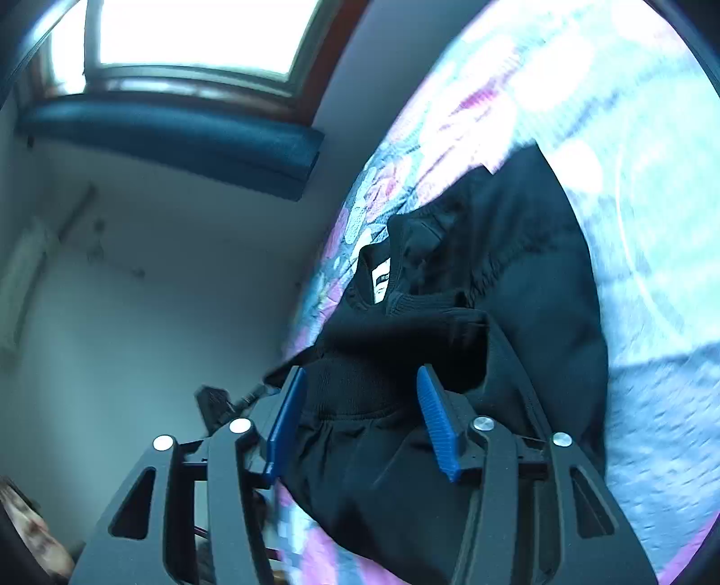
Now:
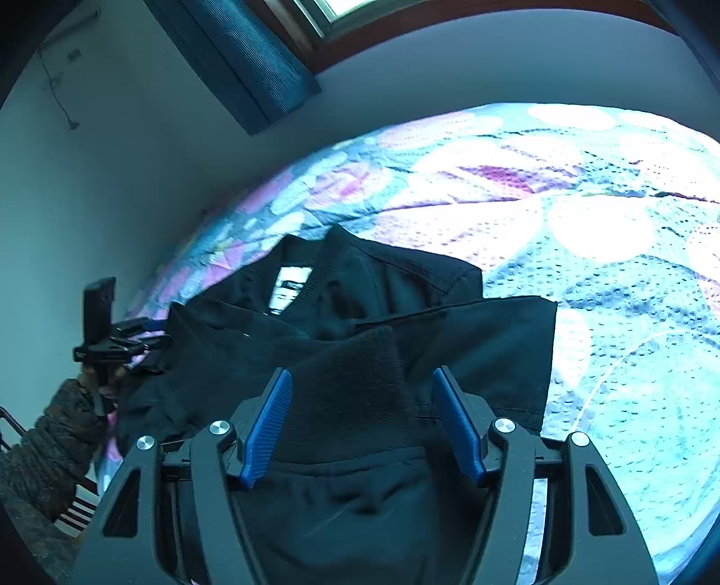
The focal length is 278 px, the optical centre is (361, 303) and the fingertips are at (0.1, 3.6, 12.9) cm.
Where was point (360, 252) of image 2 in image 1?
[414, 219]
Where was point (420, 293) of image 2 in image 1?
[459, 211]
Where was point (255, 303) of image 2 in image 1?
[364, 307]
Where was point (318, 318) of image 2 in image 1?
[407, 280]
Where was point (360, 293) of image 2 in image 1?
[425, 242]
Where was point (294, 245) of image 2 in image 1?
[372, 251]
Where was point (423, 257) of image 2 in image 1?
[452, 190]
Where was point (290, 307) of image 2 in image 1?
[387, 293]
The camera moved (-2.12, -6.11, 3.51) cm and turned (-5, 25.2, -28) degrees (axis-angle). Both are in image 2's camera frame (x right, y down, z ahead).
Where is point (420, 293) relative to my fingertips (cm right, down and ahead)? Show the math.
Same point in image 1: (459, 211)
Lens distortion: small
With the camera's turn undone = (459, 211) rotated by (5, -25.2, 28) degrees = (373, 218)
Shift in y = 218 - 293 = -75 px
Pixels from centre = 218 - 303 = -85 px
Depth = (focal length * move down - pixels from centre * move ahead) / shift = (278 * (-6.11) - (-85) * 3.51) / (-75) = (-1698.58 - (-298.35)) / (-75) = -1400.23 / (-75) = 18.7 cm
Right of the camera = (x - centre x) * depth / focal length = (420 - 361) * 18.7 / 278 = 4.0 cm
Down from the camera = (y - centre y) * depth / focal length = (293 - 303) * 18.7 / 278 = -0.7 cm
Offset = (right, down, depth) - fingertips = (4.0, -0.7, 18.7) - (0.1, 3.6, 12.9) = (3.9, -4.3, 5.8) cm
Between the fingers? no
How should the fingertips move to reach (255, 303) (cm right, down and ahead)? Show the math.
Same point in image 1: (364, 307)
Lens distortion: small
With the camera's turn undone = (364, 307) rotated by (5, -25.2, 28) degrees = (243, 252)
Shift in y = 252 - 303 = -51 px
Pixels from centre = 252 - 303 = -51 px
Depth = (focal length * move down - pixels from centre * move ahead) / shift = (278 * (-6.11) - (-51) * 3.51) / (-51) = (-1698.58 - (-179.01)) / (-51) = -1519.57 / (-51) = 29.8 cm
Right of the camera ≈ -12.0 cm
Down from the camera ≈ 0.0 cm
Offset = (right, down, depth) - fingertips = (-12.0, 0.0, 29.8) - (0.1, 3.6, 12.9) = (-12.1, -3.6, 16.9) cm
Between the fingers? no
